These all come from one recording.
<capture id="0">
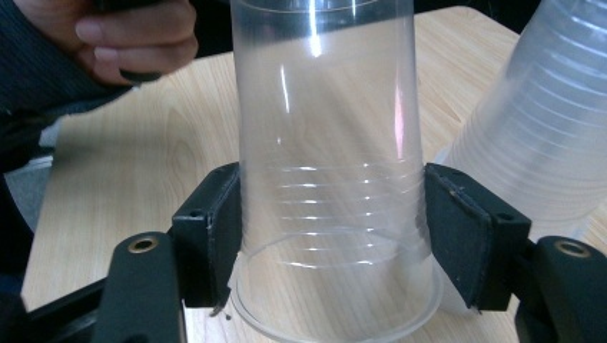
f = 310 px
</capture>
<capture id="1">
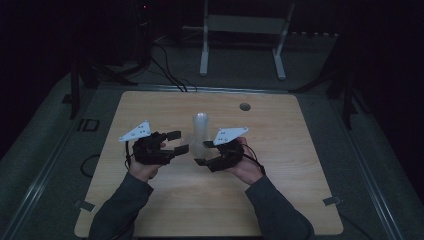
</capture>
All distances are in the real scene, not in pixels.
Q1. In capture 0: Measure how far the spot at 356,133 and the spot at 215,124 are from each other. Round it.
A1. They're about 10 inches apart.

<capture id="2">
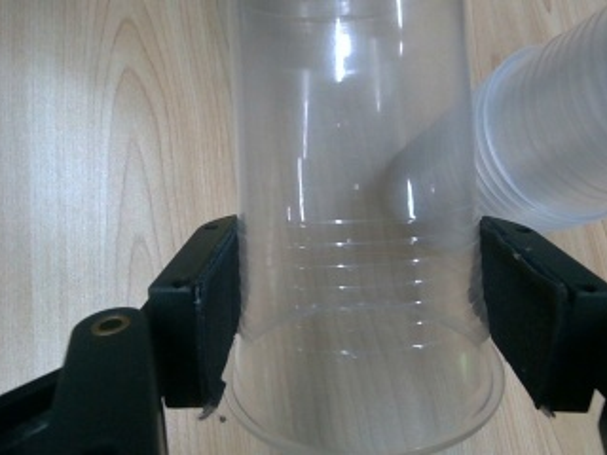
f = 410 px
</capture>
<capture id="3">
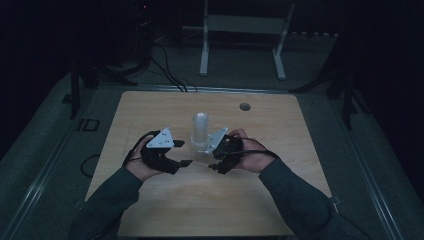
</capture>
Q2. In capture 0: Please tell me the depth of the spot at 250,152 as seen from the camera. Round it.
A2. Its depth is about 4 inches.

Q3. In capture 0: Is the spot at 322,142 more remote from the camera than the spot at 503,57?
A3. no

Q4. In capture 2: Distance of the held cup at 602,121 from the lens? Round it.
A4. About 4 inches.

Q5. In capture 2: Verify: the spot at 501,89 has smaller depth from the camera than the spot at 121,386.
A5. no

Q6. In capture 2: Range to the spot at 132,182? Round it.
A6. Roughly 8 inches.

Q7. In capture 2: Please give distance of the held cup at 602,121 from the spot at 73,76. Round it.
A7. Straight line: 9 inches.

